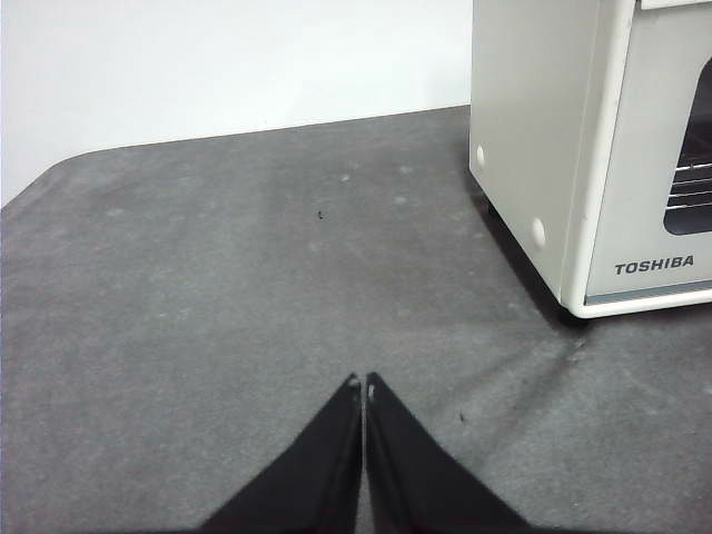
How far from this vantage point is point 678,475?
0.219 m

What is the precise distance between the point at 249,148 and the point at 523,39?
17.02 inches

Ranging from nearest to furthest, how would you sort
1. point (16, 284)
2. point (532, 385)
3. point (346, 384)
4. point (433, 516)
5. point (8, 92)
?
point (433, 516) < point (346, 384) < point (532, 385) < point (16, 284) < point (8, 92)

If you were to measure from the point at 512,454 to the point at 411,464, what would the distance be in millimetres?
178

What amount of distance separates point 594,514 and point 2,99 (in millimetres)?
770

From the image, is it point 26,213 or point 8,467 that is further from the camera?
point 26,213

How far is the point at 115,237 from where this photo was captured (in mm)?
469

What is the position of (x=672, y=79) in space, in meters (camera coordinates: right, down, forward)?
(0.125, -0.076, 0.205)

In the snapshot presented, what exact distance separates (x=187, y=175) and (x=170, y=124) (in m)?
0.140

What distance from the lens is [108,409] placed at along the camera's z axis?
0.937 feet

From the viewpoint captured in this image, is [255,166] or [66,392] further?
[255,166]

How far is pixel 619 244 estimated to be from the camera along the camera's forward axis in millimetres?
249

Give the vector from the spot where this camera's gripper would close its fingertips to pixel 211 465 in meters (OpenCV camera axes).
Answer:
(-0.074, 0.070, 0.115)

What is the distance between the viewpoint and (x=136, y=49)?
62.8cm

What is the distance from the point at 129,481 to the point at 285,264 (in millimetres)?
194

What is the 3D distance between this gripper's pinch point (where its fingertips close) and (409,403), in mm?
145

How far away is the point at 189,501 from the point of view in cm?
23.3

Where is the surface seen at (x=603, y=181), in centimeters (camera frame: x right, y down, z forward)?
(10.8, -3.9, 22.9)

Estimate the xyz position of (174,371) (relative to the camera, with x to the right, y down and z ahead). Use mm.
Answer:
(-115, 63, 307)

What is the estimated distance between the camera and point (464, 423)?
0.253 meters

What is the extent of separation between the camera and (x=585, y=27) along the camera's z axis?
0.692ft

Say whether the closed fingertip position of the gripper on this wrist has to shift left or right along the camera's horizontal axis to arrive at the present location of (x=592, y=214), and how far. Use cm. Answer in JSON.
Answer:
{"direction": "right", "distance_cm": 10.7}

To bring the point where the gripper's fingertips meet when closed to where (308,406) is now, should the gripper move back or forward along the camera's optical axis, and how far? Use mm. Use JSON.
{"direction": "forward", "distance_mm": 140}

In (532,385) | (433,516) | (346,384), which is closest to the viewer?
(433,516)

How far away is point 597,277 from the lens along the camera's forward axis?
259 mm

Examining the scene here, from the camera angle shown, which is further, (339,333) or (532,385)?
(339,333)

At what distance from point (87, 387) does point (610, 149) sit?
0.309m
